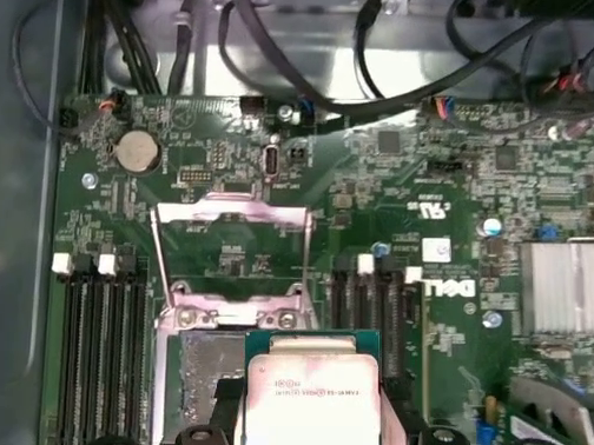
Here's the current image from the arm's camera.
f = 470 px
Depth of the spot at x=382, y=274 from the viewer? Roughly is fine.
21 cm

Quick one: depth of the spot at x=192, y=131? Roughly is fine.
23 cm

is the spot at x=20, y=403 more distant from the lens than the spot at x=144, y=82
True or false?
false

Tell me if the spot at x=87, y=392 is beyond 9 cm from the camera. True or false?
true

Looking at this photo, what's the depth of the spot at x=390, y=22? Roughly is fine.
25 cm

